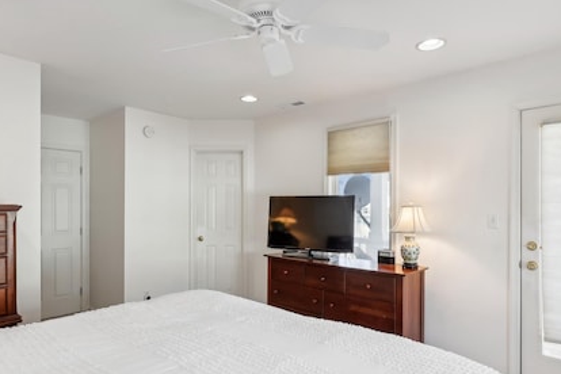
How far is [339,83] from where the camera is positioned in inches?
129

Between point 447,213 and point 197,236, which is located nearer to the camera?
point 447,213

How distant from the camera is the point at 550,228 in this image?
8.32 feet

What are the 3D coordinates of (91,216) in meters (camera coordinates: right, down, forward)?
(-2.45, 0.39, 4.51)

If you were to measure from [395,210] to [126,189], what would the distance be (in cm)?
286

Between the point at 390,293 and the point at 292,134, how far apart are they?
217 centimetres

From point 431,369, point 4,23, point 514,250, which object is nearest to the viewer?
point 431,369

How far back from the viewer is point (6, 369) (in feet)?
3.93

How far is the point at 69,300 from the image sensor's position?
169 inches

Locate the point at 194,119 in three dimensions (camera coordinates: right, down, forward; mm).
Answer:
(-1105, -843, 4573)

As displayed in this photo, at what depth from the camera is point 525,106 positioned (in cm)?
268

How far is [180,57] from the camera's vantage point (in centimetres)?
269

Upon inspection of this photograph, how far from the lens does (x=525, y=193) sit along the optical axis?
8.69 ft

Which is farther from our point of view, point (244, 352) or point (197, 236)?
point (197, 236)

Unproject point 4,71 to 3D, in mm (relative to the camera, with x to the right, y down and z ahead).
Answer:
(-2030, -843, 2626)

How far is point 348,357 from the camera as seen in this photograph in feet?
4.40

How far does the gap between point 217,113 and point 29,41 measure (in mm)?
2088

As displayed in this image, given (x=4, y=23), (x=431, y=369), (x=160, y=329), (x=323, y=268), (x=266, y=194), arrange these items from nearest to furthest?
1. (x=431, y=369)
2. (x=160, y=329)
3. (x=4, y=23)
4. (x=323, y=268)
5. (x=266, y=194)

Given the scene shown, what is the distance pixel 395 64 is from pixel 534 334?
225 cm

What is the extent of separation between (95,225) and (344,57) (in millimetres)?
3600

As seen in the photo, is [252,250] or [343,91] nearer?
[343,91]

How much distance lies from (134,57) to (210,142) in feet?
6.36

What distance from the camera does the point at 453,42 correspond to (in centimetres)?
247
